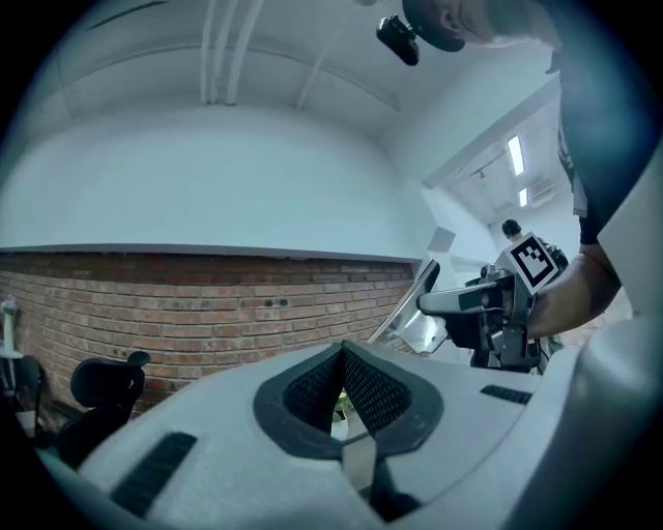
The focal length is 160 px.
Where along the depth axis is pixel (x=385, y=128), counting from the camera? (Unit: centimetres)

154.7cm

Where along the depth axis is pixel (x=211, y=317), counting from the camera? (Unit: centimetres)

55.4cm

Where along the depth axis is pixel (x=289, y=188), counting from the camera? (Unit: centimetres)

79.3cm

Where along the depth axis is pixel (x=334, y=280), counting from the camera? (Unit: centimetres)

89.1cm

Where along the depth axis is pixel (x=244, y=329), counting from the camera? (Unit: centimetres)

60.4cm

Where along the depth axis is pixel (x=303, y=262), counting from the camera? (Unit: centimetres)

83.9cm

